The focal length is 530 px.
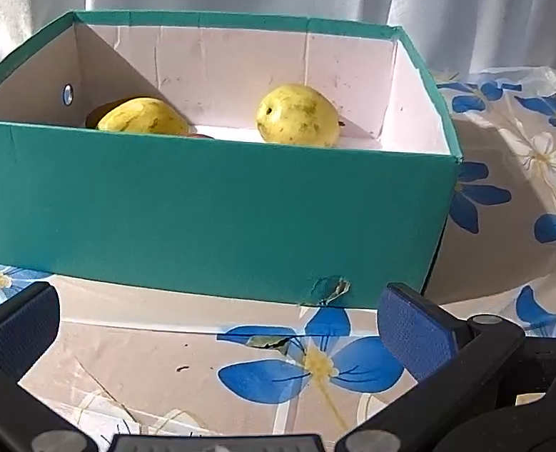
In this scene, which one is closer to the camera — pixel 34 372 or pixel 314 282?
pixel 34 372

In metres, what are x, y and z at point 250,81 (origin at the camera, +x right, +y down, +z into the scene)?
(-0.023, -0.124, 0.446)

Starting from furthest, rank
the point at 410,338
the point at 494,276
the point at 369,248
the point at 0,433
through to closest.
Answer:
the point at 494,276, the point at 369,248, the point at 410,338, the point at 0,433

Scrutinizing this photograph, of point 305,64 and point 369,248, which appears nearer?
point 369,248

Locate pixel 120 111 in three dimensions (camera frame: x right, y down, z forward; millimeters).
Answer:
(-115, -82, 370)

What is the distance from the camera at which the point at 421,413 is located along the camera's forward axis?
2.66 inches

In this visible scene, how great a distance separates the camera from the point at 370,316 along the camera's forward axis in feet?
1.028

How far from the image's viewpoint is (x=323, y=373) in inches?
11.00

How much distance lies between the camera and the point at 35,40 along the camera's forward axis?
0.358 metres

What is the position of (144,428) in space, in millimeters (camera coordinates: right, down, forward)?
(-63, 101, 245)

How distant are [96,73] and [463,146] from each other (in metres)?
0.346

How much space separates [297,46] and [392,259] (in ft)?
0.717

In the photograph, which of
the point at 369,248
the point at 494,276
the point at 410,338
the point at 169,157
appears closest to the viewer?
the point at 410,338

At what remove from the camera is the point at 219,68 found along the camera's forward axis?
439mm

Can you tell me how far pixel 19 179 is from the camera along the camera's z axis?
0.272 m

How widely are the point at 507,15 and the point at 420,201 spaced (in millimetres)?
428

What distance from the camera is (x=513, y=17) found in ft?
1.851

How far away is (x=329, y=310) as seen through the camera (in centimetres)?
31.6

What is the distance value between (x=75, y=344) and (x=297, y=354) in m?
0.124

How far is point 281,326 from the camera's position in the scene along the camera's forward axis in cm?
30.3

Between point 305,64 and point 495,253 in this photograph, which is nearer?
point 495,253

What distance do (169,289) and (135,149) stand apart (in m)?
0.100

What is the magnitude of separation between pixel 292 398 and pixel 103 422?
0.314 ft
